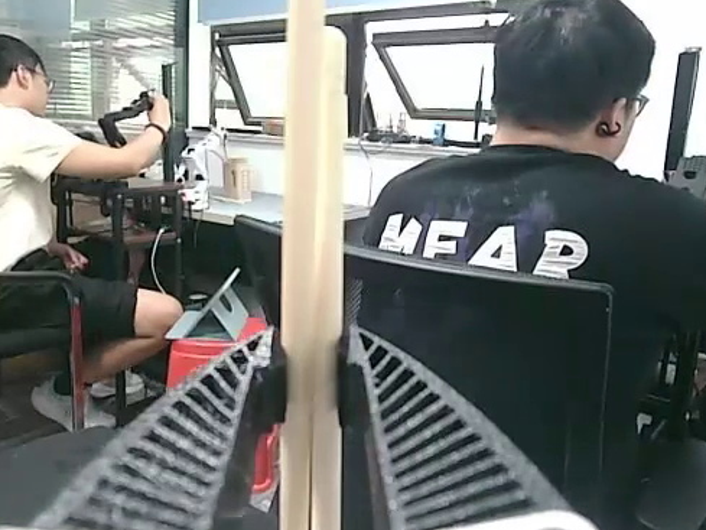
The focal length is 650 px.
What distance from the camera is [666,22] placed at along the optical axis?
161.3 centimetres

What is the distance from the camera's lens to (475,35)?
6.106ft

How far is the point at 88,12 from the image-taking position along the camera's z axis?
2.60 meters

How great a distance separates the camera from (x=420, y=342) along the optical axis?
2.185 ft

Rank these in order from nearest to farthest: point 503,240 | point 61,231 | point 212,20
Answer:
point 503,240
point 61,231
point 212,20

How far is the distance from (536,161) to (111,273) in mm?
1410

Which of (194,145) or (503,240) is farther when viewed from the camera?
(194,145)

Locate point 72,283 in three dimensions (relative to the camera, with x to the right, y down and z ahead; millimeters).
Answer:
(-712, 47, 1674)

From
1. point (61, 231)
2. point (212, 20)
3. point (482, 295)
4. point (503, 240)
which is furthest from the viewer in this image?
point (212, 20)

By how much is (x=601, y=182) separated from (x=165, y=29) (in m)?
2.28

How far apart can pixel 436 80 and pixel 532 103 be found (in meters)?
1.25

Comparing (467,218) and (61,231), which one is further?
(61,231)

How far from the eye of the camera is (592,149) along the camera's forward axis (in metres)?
0.81

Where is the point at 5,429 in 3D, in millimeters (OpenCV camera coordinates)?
(-964, 455, 1846)

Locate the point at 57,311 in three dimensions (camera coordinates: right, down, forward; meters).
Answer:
(-0.772, 0.120, 1.721)

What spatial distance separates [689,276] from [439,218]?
10.89 inches

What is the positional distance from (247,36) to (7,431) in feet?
4.65

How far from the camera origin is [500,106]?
2.756 feet

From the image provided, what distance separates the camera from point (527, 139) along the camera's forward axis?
824 millimetres

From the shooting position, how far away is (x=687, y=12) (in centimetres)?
158.3

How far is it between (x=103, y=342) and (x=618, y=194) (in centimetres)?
147.2

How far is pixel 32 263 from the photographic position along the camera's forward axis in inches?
67.72

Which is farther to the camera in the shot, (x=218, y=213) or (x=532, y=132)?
(x=218, y=213)
